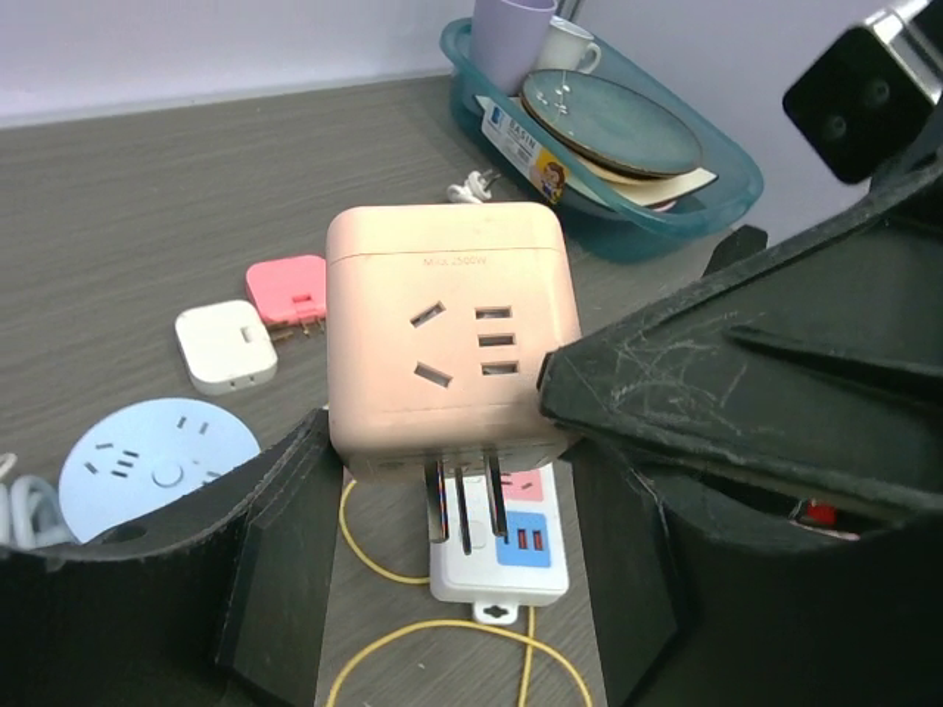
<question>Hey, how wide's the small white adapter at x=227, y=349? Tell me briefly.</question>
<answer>The small white adapter at x=227, y=349: about 5.5 centimeters.</answer>
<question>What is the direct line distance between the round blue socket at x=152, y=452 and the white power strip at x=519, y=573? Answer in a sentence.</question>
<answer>They're about 21.6 centimeters apart.</answer>
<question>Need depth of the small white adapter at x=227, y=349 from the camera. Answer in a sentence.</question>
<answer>It's about 38.6 centimeters away.</answer>
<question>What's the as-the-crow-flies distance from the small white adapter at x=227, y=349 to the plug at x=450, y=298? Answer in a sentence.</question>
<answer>The distance is about 30.6 centimeters.</answer>
